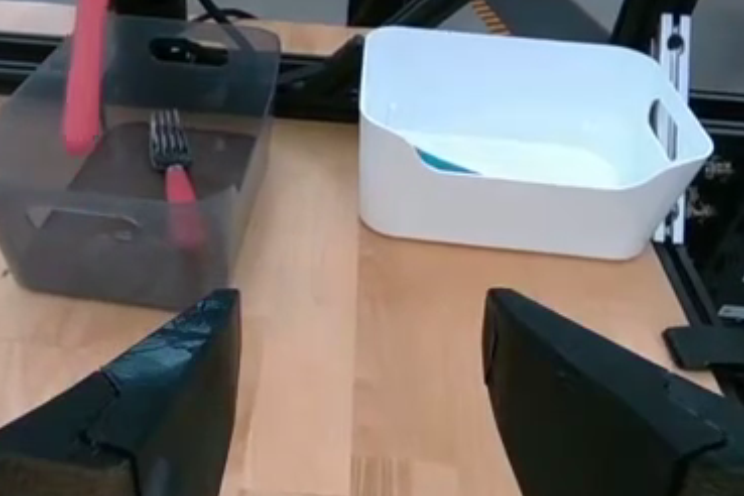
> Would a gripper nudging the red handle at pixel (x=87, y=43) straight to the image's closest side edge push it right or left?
Left.
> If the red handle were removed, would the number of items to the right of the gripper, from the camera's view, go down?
No.
